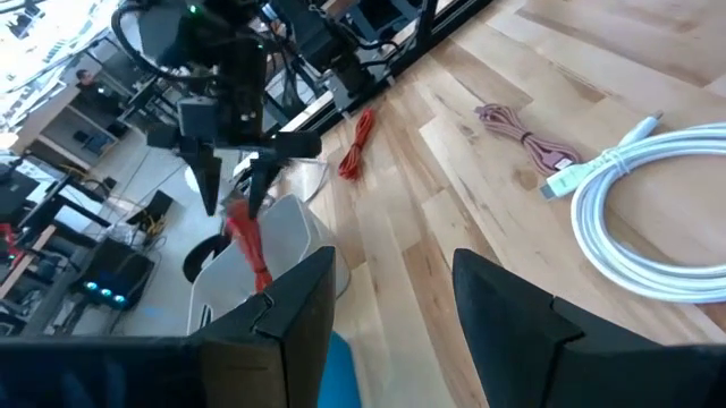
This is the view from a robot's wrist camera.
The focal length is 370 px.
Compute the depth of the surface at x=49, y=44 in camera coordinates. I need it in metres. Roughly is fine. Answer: 4.31 m.
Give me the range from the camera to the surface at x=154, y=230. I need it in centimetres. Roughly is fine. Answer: 416 cm.
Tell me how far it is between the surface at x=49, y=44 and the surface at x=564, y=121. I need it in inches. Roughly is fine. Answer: 231 in.
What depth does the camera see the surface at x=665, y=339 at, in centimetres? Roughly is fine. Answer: 23 cm.
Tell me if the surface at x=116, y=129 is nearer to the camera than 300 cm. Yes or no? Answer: No.
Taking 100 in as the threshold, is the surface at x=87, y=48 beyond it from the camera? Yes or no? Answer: Yes.
